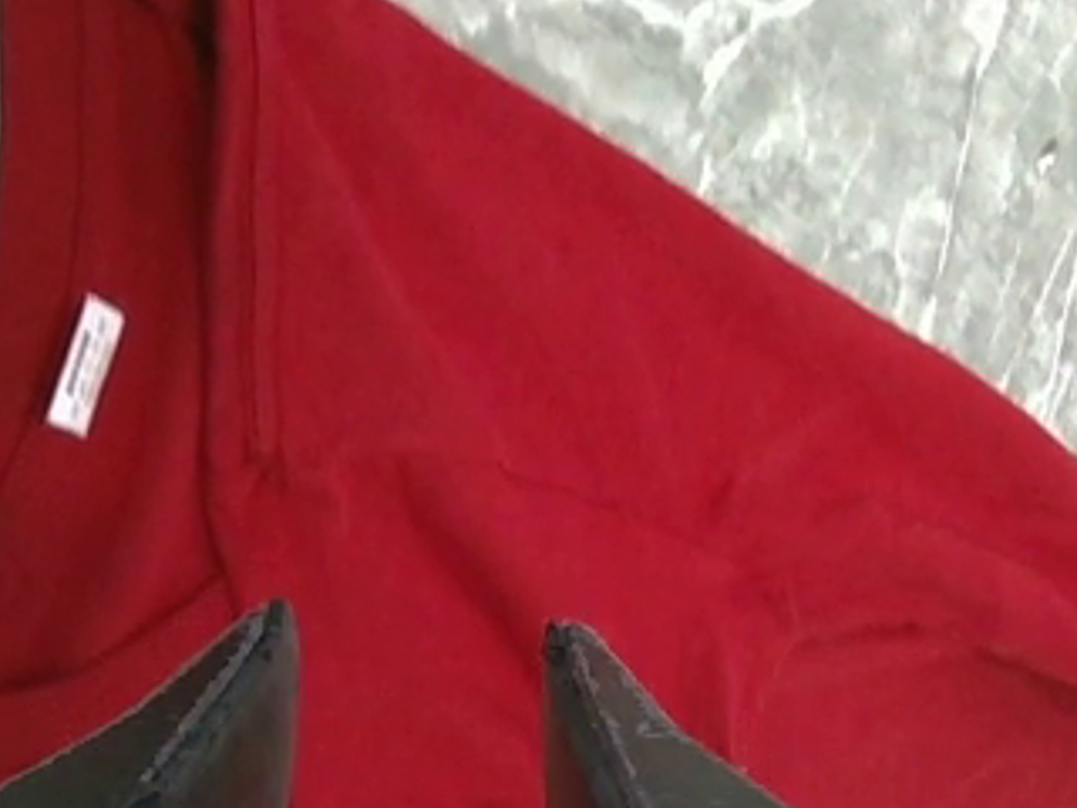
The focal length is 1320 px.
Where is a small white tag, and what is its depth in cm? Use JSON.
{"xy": [95, 331], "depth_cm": 26.9}
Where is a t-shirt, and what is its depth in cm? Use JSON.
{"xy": [456, 382], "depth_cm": 32.1}
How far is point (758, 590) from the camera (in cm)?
41.7
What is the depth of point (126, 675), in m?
0.29
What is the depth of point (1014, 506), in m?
0.51
